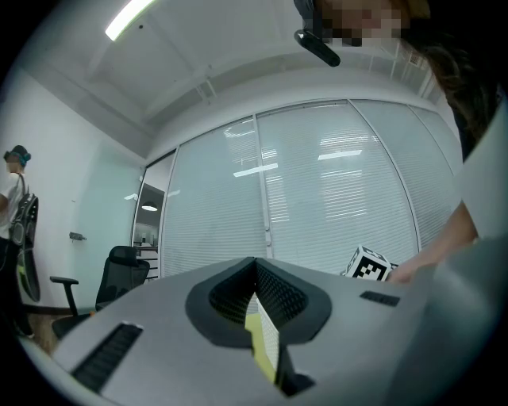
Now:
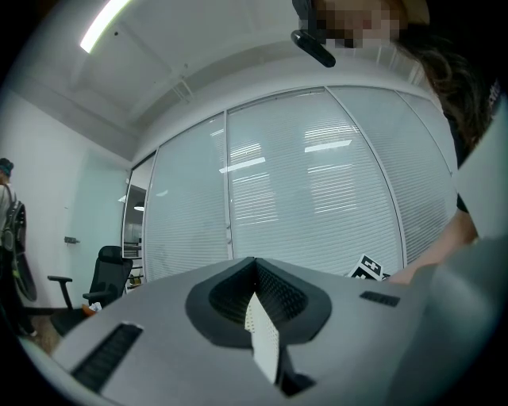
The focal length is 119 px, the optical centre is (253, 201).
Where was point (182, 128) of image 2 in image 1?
[207, 128]
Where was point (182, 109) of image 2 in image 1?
[204, 109]
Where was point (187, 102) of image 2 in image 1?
[209, 103]
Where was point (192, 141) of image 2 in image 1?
[220, 141]
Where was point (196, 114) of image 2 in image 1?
[221, 115]
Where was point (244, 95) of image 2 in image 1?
[272, 101]
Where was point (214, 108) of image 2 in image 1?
[241, 110]
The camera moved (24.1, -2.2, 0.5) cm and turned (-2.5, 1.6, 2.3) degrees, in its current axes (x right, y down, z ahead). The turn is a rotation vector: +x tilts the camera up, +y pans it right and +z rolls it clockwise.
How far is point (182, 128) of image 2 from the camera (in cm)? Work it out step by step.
In image 1: (207, 128)
Lens distortion: too large to triangulate
Depth by eye ~ 123.0 cm
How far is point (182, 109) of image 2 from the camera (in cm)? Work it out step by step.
In image 1: (204, 109)
Lens distortion: too large to triangulate
Depth by eye ~ 145.1 cm
